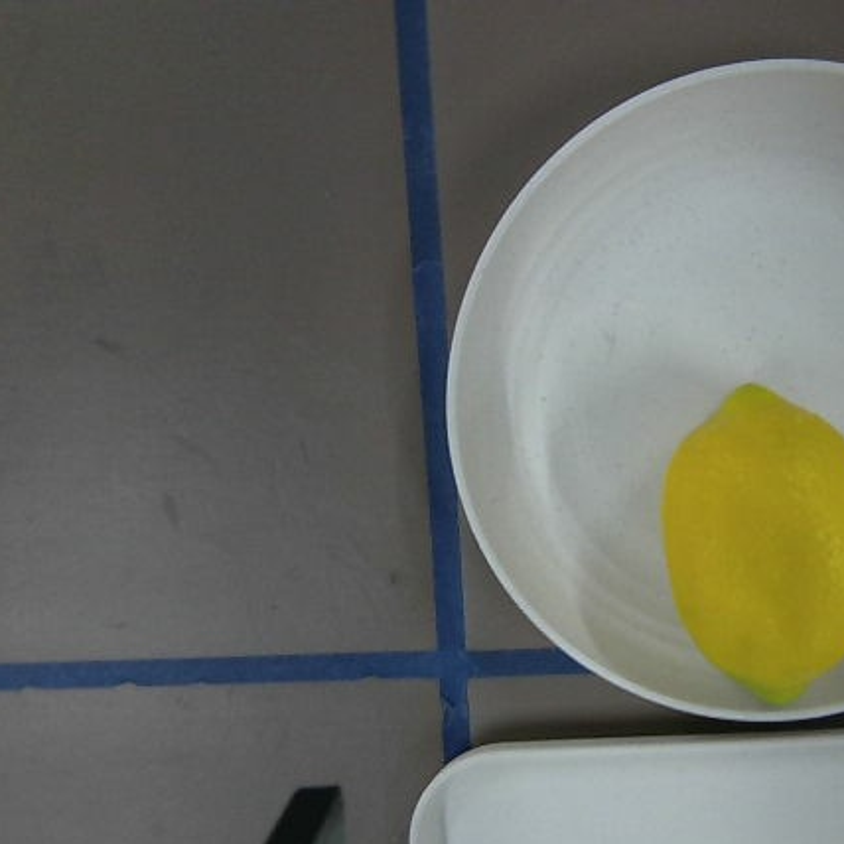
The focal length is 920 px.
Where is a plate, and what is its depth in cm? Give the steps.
Location: (704, 259)
Endpoints: (777, 60), (777, 720)
Span in the image = 720 - 60 = 660 px
Real span ≈ 19.9 cm
Distance from the camera = focal length * real span / span in the image = 920 * 19.9 / 660 = 27.7 cm
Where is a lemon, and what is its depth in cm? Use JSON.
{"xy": [768, 539], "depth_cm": 24.7}
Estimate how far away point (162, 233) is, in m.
0.298
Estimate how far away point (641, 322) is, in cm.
29.6
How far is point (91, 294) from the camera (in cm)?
30.1
